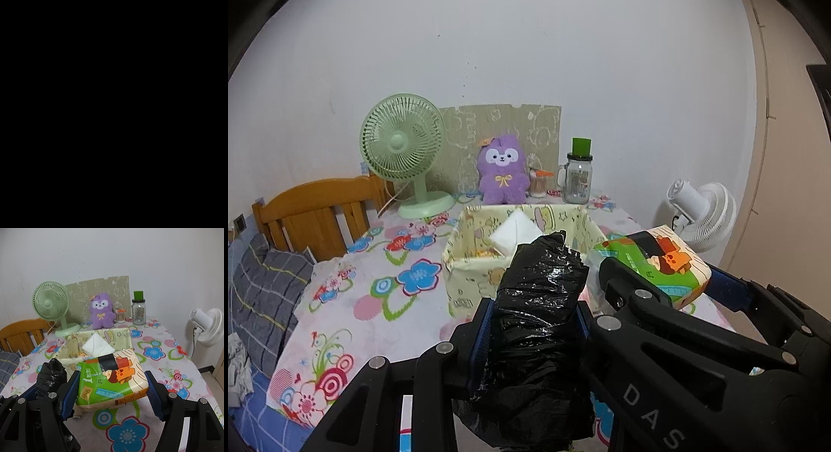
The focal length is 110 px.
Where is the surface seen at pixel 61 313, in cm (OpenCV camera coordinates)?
(-26.0, -13.6, 53.7)

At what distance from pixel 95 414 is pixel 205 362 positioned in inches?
52.11

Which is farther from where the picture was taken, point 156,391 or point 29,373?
point 29,373

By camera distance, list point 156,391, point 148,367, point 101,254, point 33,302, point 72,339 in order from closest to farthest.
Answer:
point 156,391, point 148,367, point 72,339, point 33,302, point 101,254

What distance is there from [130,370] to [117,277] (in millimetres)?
661

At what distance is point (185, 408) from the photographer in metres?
0.058

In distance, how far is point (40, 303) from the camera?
1.548 feet

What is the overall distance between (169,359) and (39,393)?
366 millimetres

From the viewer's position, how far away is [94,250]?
530 millimetres

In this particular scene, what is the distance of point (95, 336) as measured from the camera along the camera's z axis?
350 mm

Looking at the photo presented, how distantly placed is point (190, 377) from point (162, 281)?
61.2cm

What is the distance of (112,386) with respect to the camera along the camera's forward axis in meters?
0.097

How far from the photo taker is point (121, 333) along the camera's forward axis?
1.186ft

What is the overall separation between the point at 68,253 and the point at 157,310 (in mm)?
708

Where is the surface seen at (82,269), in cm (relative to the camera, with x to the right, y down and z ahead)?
(-18.6, -44.0, 59.5)

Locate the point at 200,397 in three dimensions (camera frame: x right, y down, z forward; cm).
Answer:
(22.2, 14.1, 19.0)

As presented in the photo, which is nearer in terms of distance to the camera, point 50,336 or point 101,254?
point 101,254

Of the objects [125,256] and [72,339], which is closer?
[72,339]

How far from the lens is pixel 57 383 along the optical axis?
0.103 meters

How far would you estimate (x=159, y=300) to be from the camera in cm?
67.5

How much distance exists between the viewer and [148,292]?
65.8 cm

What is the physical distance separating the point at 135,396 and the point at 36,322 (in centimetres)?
88.3

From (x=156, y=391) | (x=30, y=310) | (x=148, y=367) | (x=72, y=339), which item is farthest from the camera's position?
(x=30, y=310)
